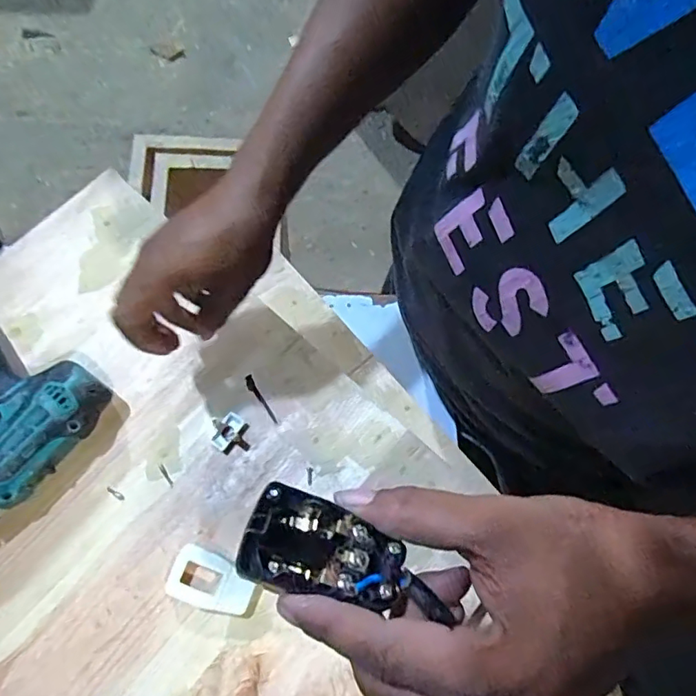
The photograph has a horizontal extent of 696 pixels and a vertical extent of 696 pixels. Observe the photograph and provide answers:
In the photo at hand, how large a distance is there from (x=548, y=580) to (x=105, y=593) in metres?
0.371

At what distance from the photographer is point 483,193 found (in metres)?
0.293

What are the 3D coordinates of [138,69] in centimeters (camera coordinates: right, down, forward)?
(-65.4, -87.0, 168.6)

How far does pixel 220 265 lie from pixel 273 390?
0.161m

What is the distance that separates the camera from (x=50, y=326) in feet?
1.575

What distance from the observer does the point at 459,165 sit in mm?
308

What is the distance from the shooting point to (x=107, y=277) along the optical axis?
1.620 feet

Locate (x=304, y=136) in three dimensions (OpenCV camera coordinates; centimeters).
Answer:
(-2.7, -13.1, 33.5)

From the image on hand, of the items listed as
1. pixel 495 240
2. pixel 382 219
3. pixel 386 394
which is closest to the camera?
pixel 495 240

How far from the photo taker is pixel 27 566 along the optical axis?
0.421 meters

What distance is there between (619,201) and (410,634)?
17.6cm

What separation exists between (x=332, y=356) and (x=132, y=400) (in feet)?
0.608

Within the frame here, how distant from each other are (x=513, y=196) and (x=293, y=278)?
11.99 inches

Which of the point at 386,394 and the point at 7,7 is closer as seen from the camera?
the point at 386,394

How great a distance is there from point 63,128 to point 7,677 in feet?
5.171

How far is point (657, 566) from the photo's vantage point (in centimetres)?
18.2

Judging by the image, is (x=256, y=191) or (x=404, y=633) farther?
(x=256, y=191)

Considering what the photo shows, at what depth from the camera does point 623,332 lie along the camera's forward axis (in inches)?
9.45

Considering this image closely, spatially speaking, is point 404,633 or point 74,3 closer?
point 404,633

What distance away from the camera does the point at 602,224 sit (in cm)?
22.7

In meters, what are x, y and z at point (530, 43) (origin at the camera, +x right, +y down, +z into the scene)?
(0.073, -0.123, 0.217)

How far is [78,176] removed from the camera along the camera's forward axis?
58.99 inches

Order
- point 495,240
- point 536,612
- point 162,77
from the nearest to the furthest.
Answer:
point 536,612 → point 495,240 → point 162,77
